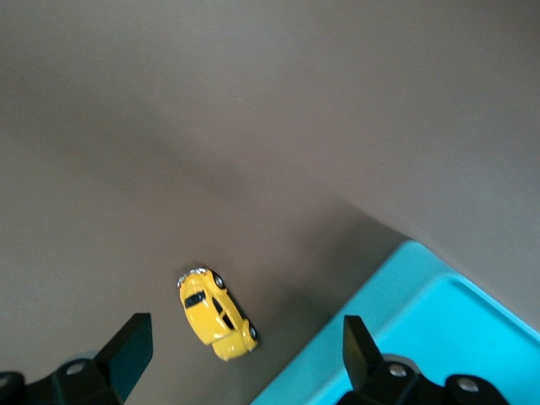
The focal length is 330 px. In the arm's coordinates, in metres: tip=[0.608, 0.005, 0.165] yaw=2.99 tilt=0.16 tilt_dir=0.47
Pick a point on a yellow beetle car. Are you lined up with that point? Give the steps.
Yellow beetle car: pixel (214, 316)
Spot straight below the gripper: (282, 227)
Error right in the image ≈ -0.067 m
Error up in the image ≈ -0.089 m
Image right, in the arm's axes = (cos(yaw), sin(yaw)) = (cos(2.99), sin(2.99)) = (-0.989, 0.151)
Image up, in the arm's axes = (-sin(yaw), cos(yaw)) = (-0.151, -0.989)
Move = error right × image right + error up × image up = -0.067 × (-0.989, 0.151) + (-0.089) × (-0.151, -0.989) = (0.080, 0.078) m
Target = tip + move = (0.608, 0.005) + (0.080, 0.078) = (0.688, 0.083) m
Distance to move = √(0.080² + 0.078²) = 0.112 m
Lined up (within 0.02 m)? 0.112 ≥ 0.02, so no
